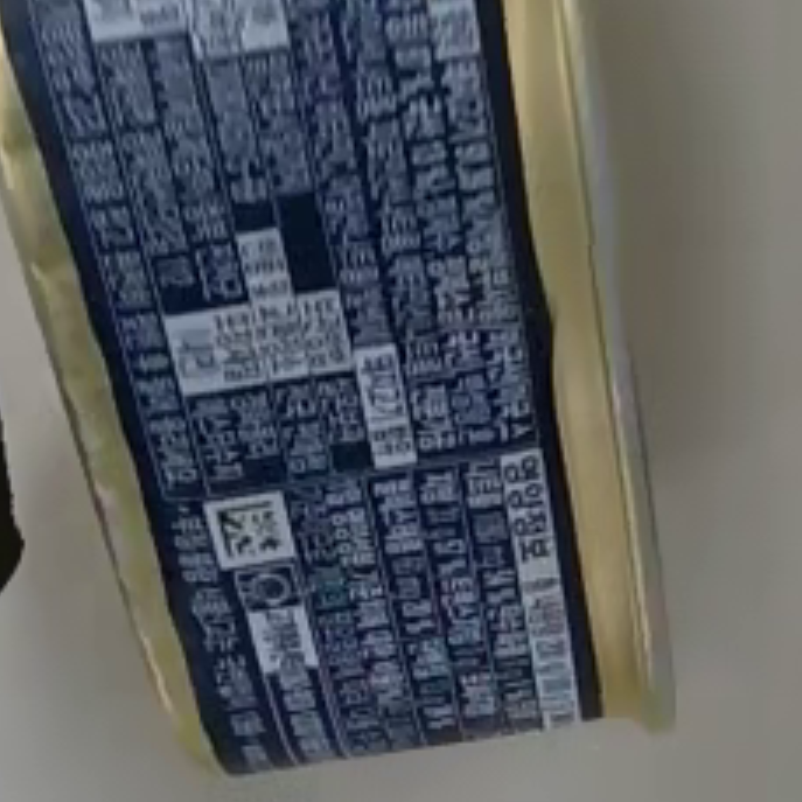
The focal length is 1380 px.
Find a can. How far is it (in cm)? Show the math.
Pixel: (274, 54)
Edges: (35, 309), (611, 233)
Size in pixels = sqrt((611 - 35)**2 + (309 - 233)**2) = 581 px
Actual size ~ 5.0 cm
Distance from the camera = focal length * actual size / size in pixels = 1380 * 5.0 / 581 = 11.9 cm
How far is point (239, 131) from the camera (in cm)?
11.1
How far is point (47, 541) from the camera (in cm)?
17.8
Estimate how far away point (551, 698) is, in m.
0.138
